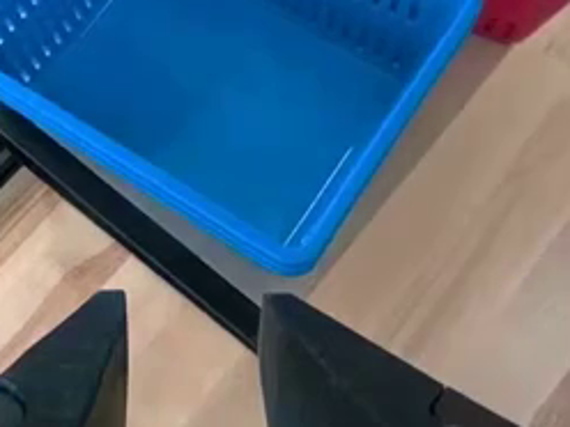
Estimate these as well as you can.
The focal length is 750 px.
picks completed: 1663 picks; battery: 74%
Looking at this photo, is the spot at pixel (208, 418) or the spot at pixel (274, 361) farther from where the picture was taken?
spot at pixel (208, 418)
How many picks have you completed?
You gave me a count of 1663 completed picks.
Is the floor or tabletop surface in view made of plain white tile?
No, the surface has a light wood-grain look.
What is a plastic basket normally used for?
Holding or carrying items
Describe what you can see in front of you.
An empty plastic container with slotted sides takes up the top of the view, and part of a red object shows in the upper right corner. A black bar runs diagonally beneath the container across a pale wood-patterned surface. Two dark gripper fingers reach in from the bottom edge.
